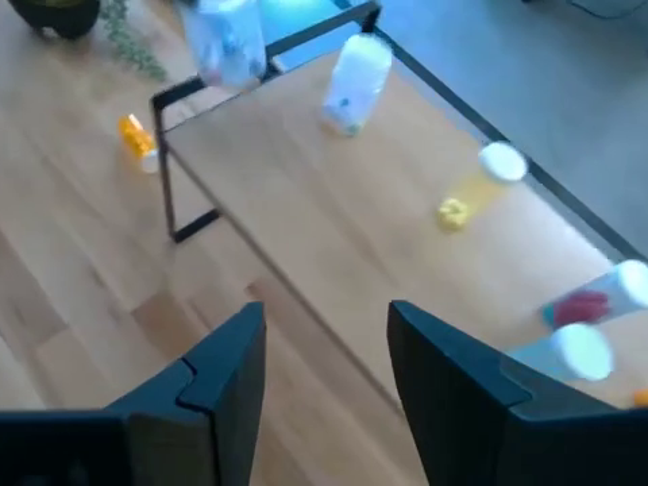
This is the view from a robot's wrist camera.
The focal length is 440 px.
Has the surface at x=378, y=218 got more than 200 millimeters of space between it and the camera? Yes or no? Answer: yes
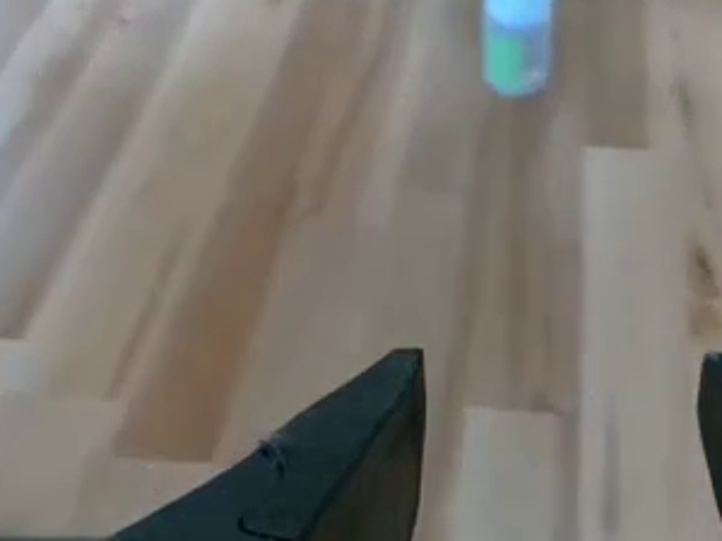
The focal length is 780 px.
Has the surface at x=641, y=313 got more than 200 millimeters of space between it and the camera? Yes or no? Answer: yes
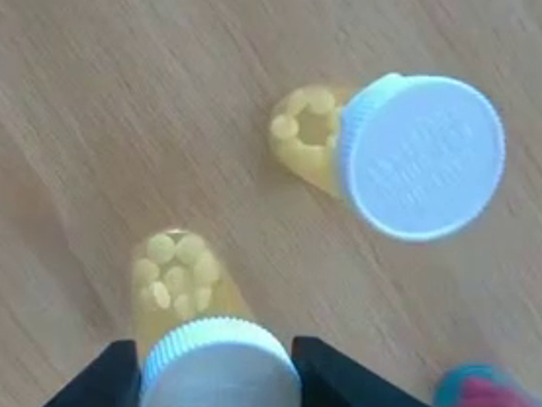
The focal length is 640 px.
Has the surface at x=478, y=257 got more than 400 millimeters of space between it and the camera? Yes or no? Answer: no
